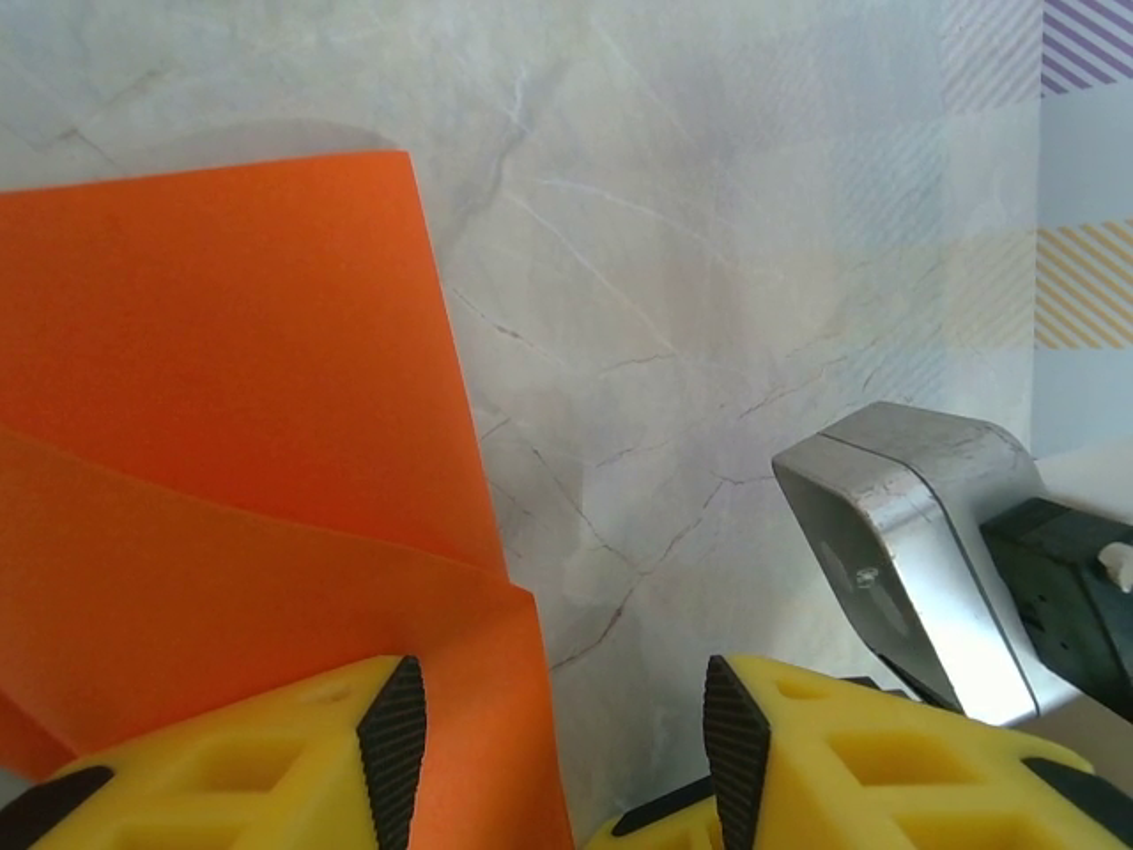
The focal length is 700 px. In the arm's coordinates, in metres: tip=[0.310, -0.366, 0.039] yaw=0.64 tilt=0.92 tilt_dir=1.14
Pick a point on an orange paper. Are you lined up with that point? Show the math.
Orange paper: pixel (245, 505)
Going straight down, the gripper lands at: (471, 656)
Error right in the picture ≈ -0.032 m
Error up in the picture ≈ 0.027 m
Picture right, in the arm's axes = (cos(yaw), sin(yaw)) = (cos(0.64), sin(0.64)) = (0.802, 0.597)
Picture up, in the arm's axes = (-sin(yaw), cos(yaw)) = (-0.597, 0.802)
Move = error right * picture right + error up * picture up = -0.032 * (0.802, 0.597) + 0.027 * (-0.597, 0.802) = (-0.042, 0.003) m
Target = tip + move = (0.310, -0.366) + (-0.042, 0.003) = (0.268, -0.363) m
Length of the move = sqrt((-0.042)^2 + 0.003^2) = 0.042 m
Lined up (within 0.02 m)? 0.042 >= 0.02, so no
